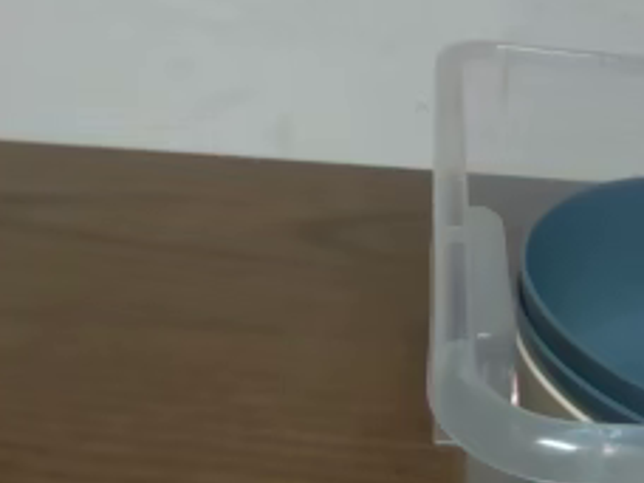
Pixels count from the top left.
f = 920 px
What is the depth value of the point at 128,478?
13.9 inches.
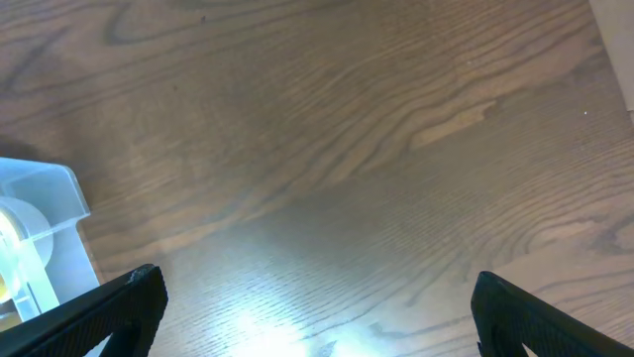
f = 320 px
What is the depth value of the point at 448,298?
15.9 inches.
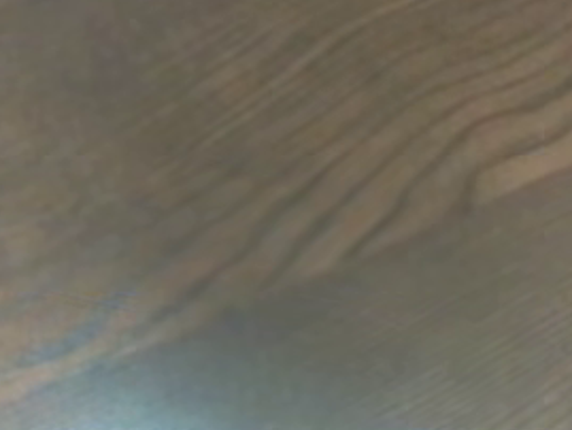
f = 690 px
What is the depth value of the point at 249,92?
15.2 inches.
